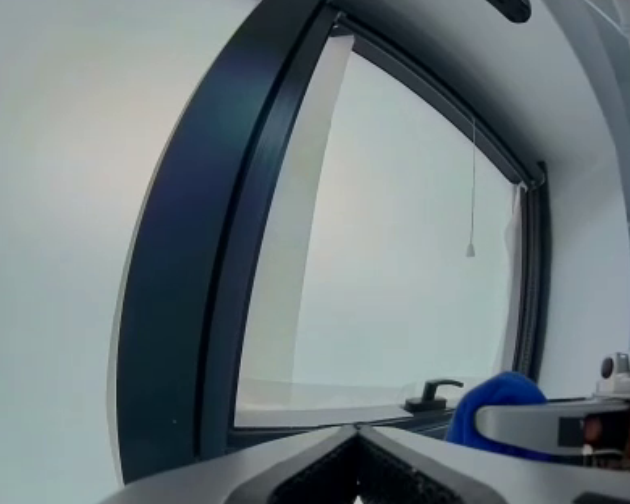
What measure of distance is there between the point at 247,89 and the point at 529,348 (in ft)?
2.857

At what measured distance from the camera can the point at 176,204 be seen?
225 mm

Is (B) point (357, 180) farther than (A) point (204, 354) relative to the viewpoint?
Yes

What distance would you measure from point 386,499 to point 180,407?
21.1 centimetres

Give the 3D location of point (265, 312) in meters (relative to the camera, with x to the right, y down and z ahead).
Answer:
(-0.072, 0.085, 0.345)

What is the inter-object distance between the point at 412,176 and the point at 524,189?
52.1 cm

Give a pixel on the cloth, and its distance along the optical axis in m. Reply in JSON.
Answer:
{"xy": [501, 394], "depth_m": 0.120}

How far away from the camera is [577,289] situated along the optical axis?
1.545 ft

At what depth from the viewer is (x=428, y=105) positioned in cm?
55.9

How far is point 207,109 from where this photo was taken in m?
0.250

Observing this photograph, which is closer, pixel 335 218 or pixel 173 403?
pixel 173 403

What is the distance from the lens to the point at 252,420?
273 millimetres

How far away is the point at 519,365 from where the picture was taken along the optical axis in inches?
20.22

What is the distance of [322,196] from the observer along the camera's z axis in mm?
410

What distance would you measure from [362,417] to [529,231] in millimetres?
766

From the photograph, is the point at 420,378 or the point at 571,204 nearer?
the point at 420,378

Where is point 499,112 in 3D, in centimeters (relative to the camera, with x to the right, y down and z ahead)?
(52.8, -45.5, 58.7)

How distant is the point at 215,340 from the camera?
23.9cm
